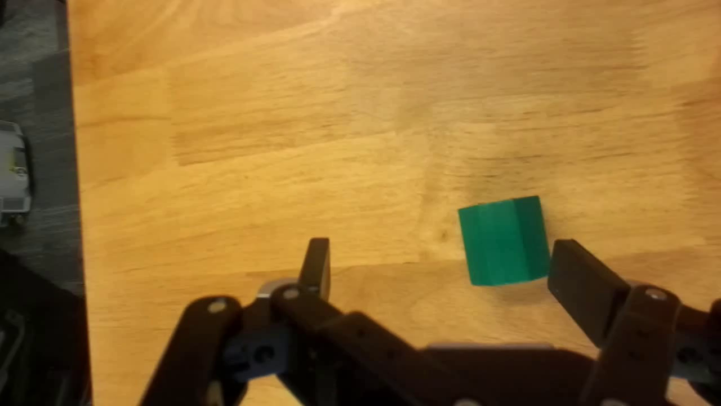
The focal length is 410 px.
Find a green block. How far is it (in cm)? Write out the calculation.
Pixel: (502, 224)
Edge pixels: (464, 249), (545, 235)
Span in the image = √((545 − 464)² + (249 − 235)²) = 82 px
Real span ≈ 3.6 cm
Distance from the camera = focal length × real span / span in the image = 410 × 3.6 / 82 = 18.0 cm
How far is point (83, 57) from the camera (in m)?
0.322
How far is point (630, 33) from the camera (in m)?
0.200
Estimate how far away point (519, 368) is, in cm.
8.9
